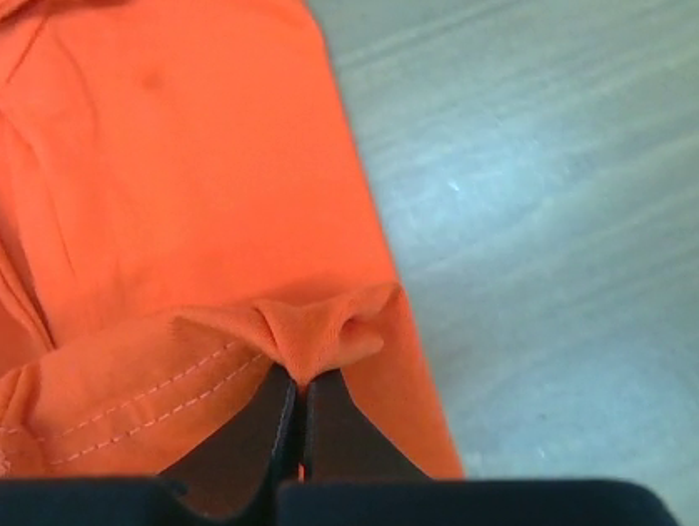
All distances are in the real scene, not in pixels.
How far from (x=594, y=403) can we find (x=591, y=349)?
1.7 cm

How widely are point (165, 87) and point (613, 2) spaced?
147 mm

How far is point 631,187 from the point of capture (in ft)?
0.701

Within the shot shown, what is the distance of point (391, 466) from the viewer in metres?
0.084

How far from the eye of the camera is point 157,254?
203 mm

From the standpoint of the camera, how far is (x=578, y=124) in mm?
214

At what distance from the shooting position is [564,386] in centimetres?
21.1

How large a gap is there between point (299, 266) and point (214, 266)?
2.6 centimetres

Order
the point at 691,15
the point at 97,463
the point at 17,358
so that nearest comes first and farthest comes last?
the point at 97,463 → the point at 17,358 → the point at 691,15

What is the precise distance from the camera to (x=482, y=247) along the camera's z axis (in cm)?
21.3

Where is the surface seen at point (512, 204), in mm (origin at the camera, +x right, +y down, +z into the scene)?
(53, -19, 213)

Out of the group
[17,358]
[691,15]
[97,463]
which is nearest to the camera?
[97,463]

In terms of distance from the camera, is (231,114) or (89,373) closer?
(89,373)

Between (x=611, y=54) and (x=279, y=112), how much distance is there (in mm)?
109

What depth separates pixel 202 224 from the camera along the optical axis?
0.204 metres

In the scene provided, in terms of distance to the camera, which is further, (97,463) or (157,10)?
(157,10)

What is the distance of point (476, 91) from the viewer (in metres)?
0.215

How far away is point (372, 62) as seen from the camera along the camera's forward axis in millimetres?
215

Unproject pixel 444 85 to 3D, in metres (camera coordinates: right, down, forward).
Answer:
(0.031, -0.057, 0.215)

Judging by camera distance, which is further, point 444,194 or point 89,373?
point 444,194

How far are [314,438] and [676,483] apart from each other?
167 millimetres

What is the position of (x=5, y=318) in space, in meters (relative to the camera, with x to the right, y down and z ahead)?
(-0.106, 0.017, 0.198)
